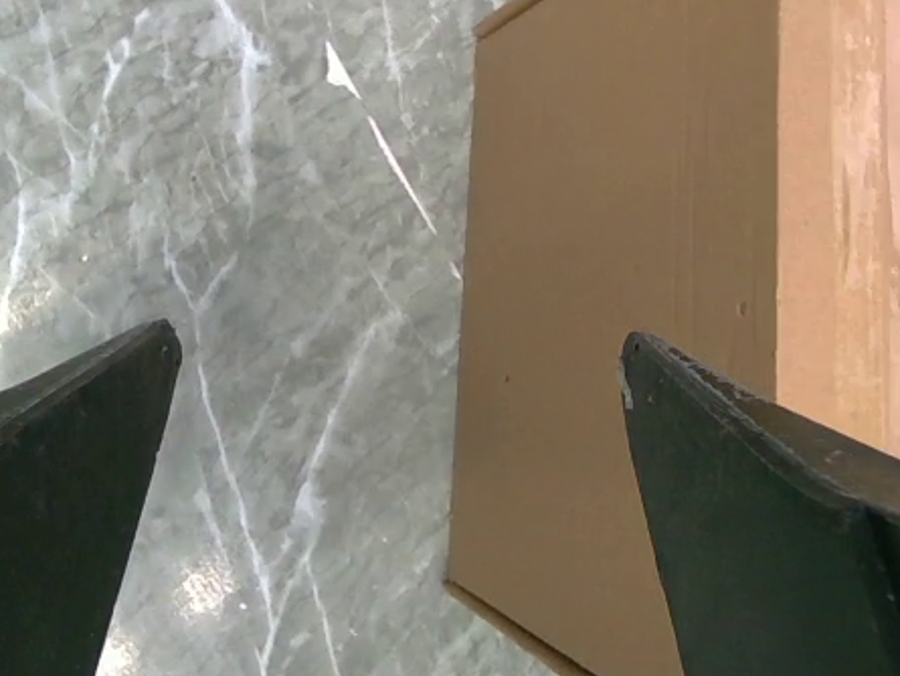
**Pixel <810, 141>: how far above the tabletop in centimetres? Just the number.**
18.5

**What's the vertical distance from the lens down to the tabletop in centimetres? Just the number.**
33.6

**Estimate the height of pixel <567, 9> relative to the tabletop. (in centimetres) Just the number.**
8.0

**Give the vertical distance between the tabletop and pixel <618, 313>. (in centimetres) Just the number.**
11.7

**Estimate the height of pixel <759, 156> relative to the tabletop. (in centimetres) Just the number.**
17.7

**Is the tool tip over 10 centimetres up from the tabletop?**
Yes.

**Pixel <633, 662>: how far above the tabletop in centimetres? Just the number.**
13.1

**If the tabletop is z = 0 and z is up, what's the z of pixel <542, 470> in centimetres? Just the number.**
7.5

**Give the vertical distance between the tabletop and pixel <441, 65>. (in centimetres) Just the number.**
0.0

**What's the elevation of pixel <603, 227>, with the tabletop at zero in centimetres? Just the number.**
10.8

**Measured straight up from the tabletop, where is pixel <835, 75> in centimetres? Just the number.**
18.5

